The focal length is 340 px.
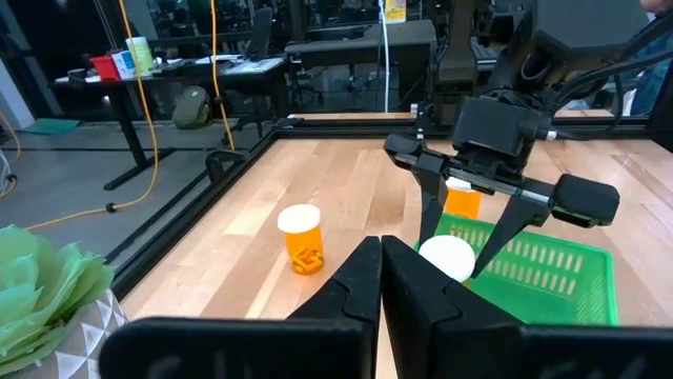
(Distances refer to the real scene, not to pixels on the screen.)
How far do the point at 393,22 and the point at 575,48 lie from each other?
99.4 cm

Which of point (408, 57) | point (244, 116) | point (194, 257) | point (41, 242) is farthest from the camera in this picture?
point (244, 116)

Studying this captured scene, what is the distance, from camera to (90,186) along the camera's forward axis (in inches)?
100.48

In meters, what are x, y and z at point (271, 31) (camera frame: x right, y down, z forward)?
(-0.428, -1.021, 2.140)

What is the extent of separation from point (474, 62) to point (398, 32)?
0.538 m

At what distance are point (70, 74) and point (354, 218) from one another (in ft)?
8.107

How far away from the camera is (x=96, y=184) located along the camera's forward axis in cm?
256.3

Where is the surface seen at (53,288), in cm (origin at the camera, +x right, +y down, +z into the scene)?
(-14.8, 5.0, 17.4)

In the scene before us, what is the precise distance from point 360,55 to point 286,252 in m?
0.789

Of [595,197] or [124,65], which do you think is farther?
[124,65]

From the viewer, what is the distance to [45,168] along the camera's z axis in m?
2.928

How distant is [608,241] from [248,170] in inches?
21.10

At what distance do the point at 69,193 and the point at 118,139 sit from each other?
118.0 cm

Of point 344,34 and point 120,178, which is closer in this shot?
point 344,34

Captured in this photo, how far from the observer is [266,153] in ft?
2.250

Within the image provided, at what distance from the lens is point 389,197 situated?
0.503 metres

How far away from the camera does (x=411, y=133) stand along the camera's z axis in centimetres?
68.6

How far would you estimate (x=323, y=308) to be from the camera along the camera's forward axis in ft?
0.202

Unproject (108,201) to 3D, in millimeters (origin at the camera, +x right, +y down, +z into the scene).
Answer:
(-1577, 59, 2308)

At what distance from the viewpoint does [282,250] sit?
416mm

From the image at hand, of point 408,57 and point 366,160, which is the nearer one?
point 366,160

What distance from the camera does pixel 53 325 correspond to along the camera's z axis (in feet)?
0.552

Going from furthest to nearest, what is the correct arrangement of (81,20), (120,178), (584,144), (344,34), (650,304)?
1. (81,20)
2. (120,178)
3. (344,34)
4. (584,144)
5. (650,304)
